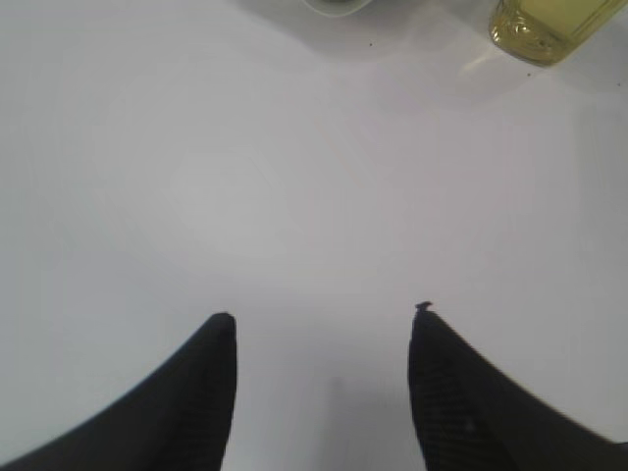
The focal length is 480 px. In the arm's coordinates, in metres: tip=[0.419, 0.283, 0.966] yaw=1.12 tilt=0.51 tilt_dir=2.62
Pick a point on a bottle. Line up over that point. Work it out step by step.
Bottle: at (540, 31)
Spot straight below the gripper: (307, 309)
Gap right in the image ≈ 0.155 m
Gap up in the image ≈ 0.186 m
Image right, in the arm's axes = (cos(yaw), sin(yaw)) = (cos(1.12), sin(1.12)) = (0.436, 0.900)
Image up, in the arm's axes = (-sin(yaw), cos(yaw)) = (-0.900, 0.436)
Move = gap right × image right + gap up × image up = 0.155 × (0.436, 0.900) + 0.186 × (-0.900, 0.436) = (-0.100, 0.221) m
Goal = tip + move = (0.419, 0.283) + (-0.100, 0.221) = (0.319, 0.504) m
Length of the move = √((-0.100)² + 0.221²) = 0.243 m
Lined up to begin with (within 0.02 m)? 0.243 ≥ 0.02, so no
